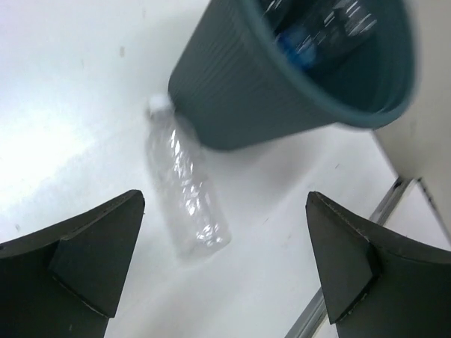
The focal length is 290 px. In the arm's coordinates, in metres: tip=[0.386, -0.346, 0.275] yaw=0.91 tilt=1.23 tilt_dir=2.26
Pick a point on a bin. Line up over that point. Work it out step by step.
Bin: at (253, 105)
Spot straight below the gripper: (122, 226)
Error right in the picture ≈ 0.070 m
Error up in the picture ≈ 0.102 m
Picture right, in the arm's axes = (cos(yaw), sin(yaw)) = (cos(0.91), sin(0.91)) = (0.614, 0.790)
Picture up, in the arm's axes = (-sin(yaw), cos(yaw)) = (-0.790, 0.614)
Move = error right * picture right + error up * picture up = 0.070 * (0.614, 0.790) + 0.102 * (-0.790, 0.614) = (-0.038, 0.118) m
Goal = tip + move = (0.386, -0.346) + (-0.038, 0.118) = (0.348, -0.228) m
Distance to move = sqrt((-0.038)^2 + 0.118^2) = 0.124 m
Lined up before moving (within 0.02 m)? 0.124 >= 0.02, so no
